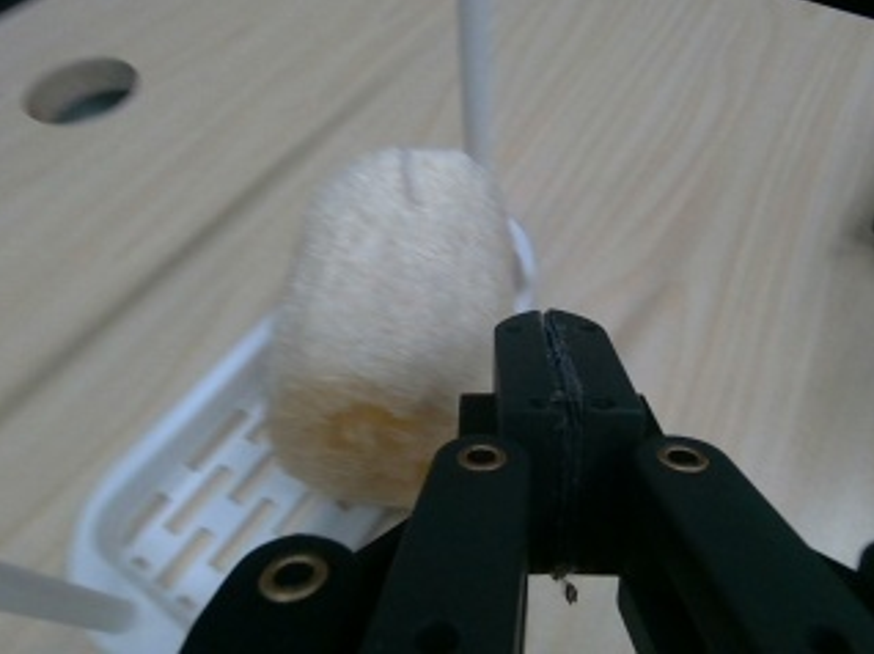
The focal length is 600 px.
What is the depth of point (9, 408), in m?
0.193
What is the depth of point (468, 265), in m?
0.148
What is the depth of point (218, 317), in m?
0.212
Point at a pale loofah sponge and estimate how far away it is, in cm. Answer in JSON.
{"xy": [399, 289], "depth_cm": 14.0}
